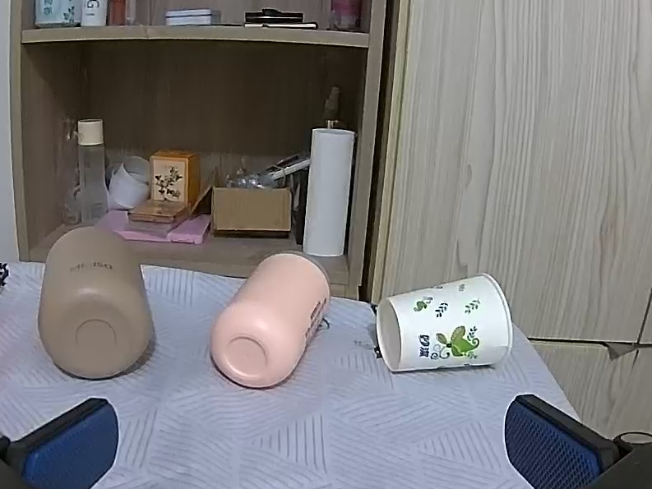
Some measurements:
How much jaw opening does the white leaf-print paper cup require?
Roughly 5.6 centimeters

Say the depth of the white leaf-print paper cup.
Roughly 39.6 centimeters

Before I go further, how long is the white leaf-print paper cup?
Roughly 9.4 centimeters

